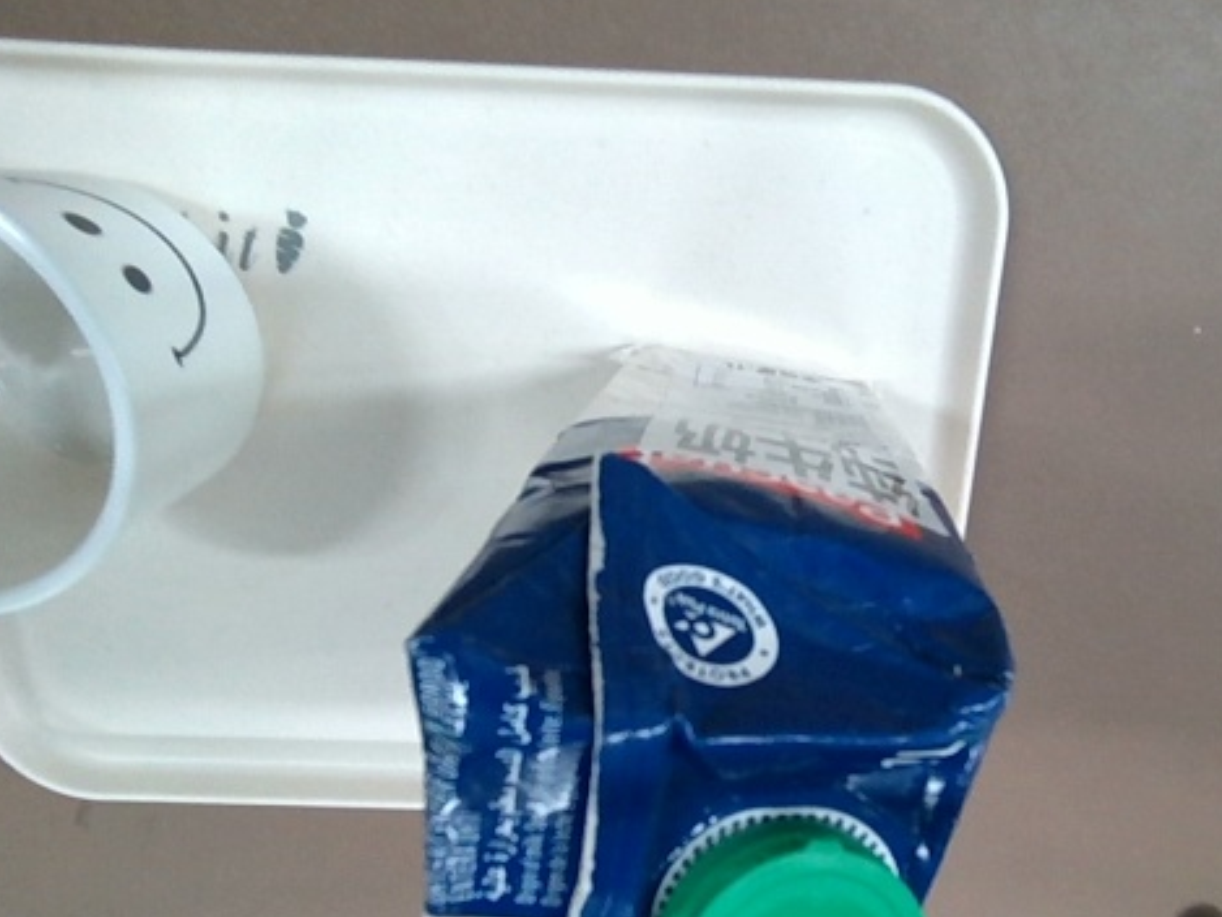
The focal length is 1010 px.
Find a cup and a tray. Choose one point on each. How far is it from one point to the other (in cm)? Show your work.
Cup: at (32, 407), depth ≈ 28.0 cm
Tray: at (449, 233), depth ≈ 27.1 cm
Gap in the image plane ≈ 12.8 cm
Depth gap = 28.0 - 27.1 = 0.9 cm
Distance = sqrt(gap in the image plane^2 + depth gap^2) = sqrt(12.8^2 + 0.9^2) = 12.8 cm
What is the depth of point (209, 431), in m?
0.25
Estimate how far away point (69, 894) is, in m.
0.35
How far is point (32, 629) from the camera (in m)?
0.31
